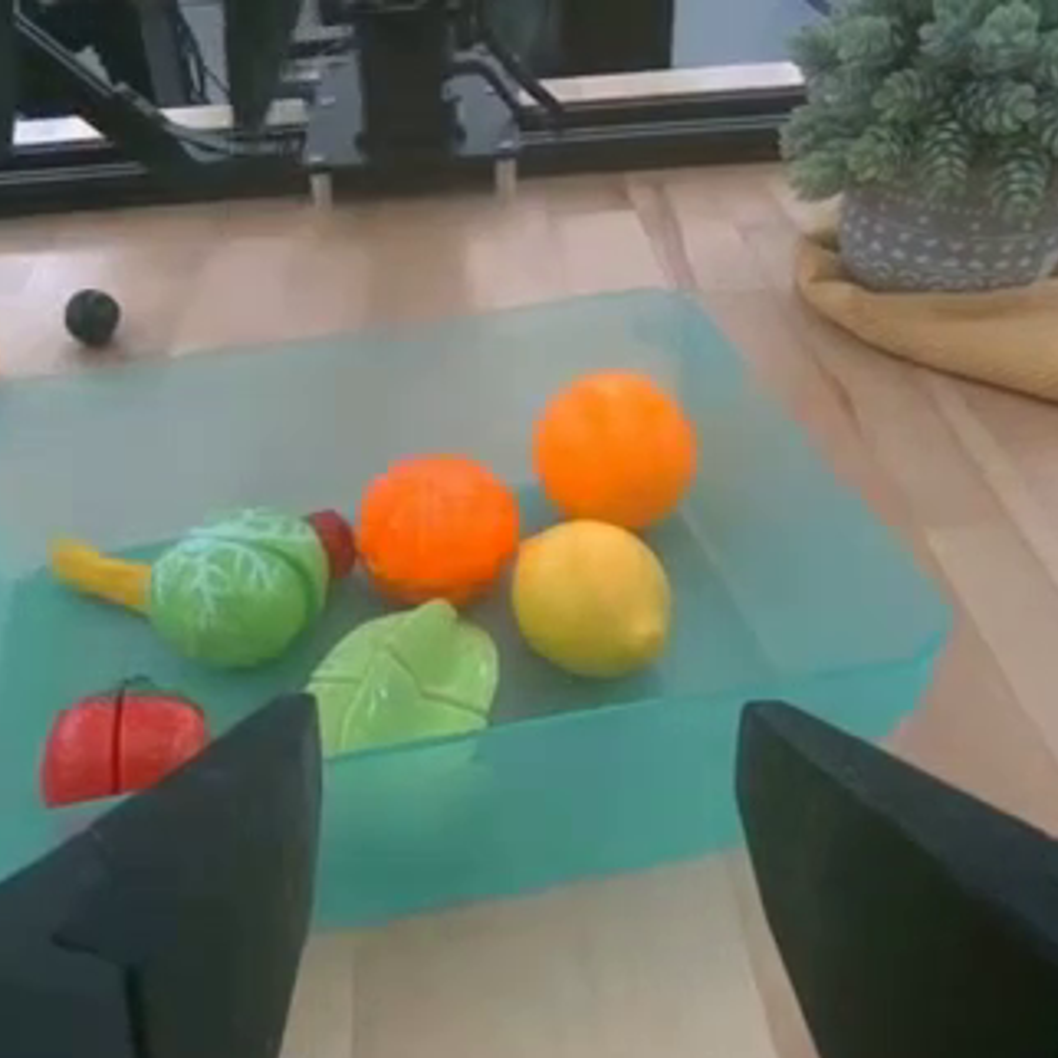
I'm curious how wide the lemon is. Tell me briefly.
4 cm wide.
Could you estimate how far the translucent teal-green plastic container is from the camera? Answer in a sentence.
That's 36 cm.
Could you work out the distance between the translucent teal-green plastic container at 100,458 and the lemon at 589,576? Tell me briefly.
Straight line: 18 cm.
